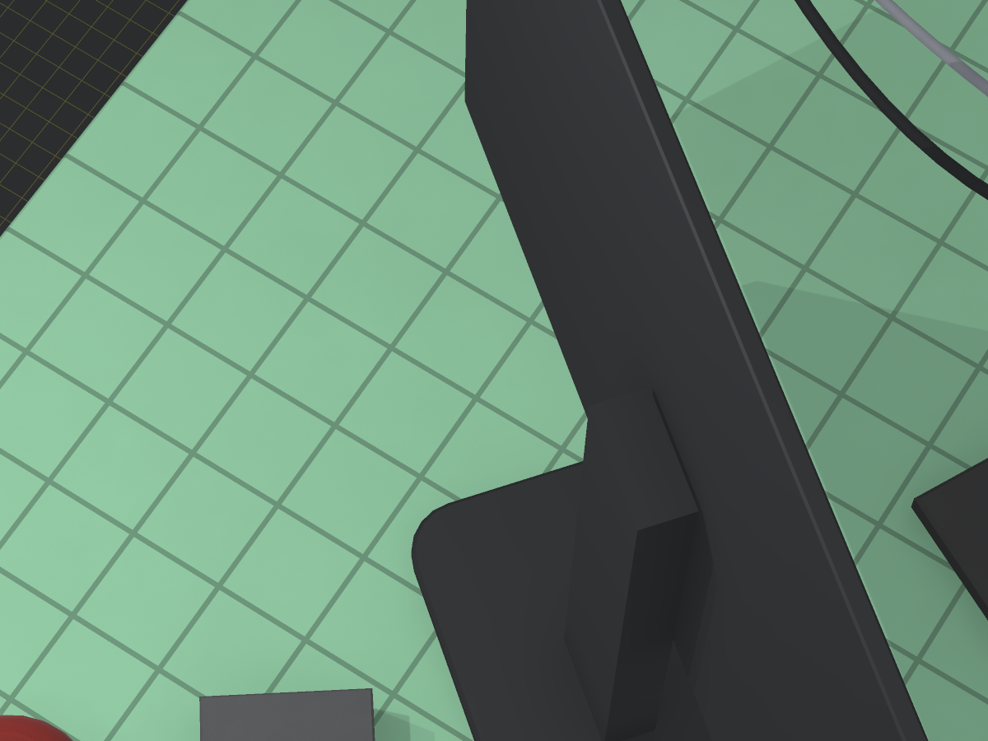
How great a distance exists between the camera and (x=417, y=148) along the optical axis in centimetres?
161.9

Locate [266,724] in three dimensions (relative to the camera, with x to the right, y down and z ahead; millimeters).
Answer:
(-103, 160, 1462)

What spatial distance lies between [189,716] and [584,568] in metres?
0.223

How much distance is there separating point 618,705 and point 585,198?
0.265 metres

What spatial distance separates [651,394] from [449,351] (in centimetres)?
32.6

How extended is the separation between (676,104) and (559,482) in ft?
0.721

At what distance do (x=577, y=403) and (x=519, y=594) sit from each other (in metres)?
0.107

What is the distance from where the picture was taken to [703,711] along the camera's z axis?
1362 millimetres

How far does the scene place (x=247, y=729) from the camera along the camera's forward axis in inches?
57.53

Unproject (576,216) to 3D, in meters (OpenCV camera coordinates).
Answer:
(0.034, -0.062, 1.308)

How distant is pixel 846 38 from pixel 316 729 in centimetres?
46.1

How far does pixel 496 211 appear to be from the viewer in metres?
1.605

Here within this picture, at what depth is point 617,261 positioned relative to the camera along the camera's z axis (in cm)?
125.4

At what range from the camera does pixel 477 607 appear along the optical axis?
1.508 metres

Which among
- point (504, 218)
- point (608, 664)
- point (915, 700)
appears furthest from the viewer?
point (504, 218)

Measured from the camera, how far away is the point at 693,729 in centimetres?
148.5

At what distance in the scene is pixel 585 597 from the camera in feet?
4.605

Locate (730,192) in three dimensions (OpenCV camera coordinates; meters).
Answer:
(0.118, -0.089, 1.612)

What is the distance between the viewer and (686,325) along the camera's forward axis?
3.834 ft

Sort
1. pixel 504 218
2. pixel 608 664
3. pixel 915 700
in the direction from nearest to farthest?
1. pixel 608 664
2. pixel 915 700
3. pixel 504 218

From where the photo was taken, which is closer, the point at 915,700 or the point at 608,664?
the point at 608,664
